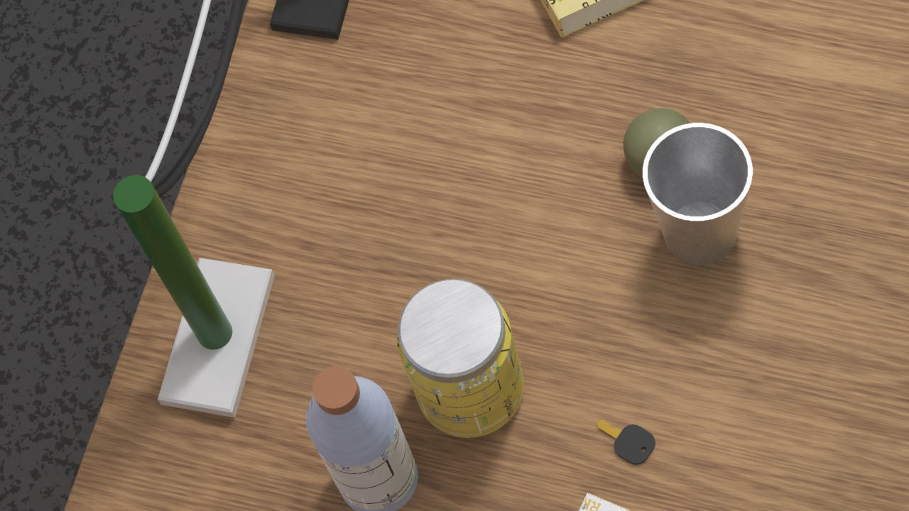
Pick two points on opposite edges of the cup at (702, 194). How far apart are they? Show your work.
True span ≈ 7.6 cm
Edge pixels: (643, 179), (744, 205)
Span in the image = √((744 − 643)² + (205 − 179)²) = 104 px
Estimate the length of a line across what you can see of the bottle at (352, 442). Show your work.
True span ≈ 5.8 cm
Edge pixels: (322, 458), (397, 421)
Span in the image = √((397 − 322)² + (458 − 421)²) = 84 px
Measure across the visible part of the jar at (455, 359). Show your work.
True span ≈ 7.9 cm
Edge pixels: (408, 378), (513, 337)
Span in the image = √((513 − 408)² + (378 − 337)²) = 113 px
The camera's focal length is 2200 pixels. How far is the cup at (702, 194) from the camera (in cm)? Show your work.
Distance from the camera = focal length × true span ÷ span in the image = 2200 × 7.6 ÷ 104 = 160.8 cm
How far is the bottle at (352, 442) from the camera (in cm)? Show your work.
Distance from the camera = focal length × true span ÷ span in the image = 2200 × 5.8 ÷ 84 = 151.9 cm
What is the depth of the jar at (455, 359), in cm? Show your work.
Distance from the camera = focal length × true span ÷ span in the image = 2200 × 7.9 ÷ 113 = 153.8 cm
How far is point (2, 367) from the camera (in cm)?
272.9
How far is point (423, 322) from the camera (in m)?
1.544
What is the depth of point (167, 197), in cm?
279.9
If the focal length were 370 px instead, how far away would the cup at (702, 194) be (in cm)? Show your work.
Distance from the camera = focal length × true span ÷ span in the image = 370 × 7.6 ÷ 104 = 27.0 cm
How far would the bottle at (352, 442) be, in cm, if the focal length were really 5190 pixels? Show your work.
Distance from the camera = focal length × true span ÷ span in the image = 5190 × 5.8 ÷ 84 = 358.4 cm
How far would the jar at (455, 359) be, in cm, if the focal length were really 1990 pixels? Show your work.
Distance from the camera = focal length × true span ÷ span in the image = 1990 × 7.9 ÷ 113 = 139.1 cm
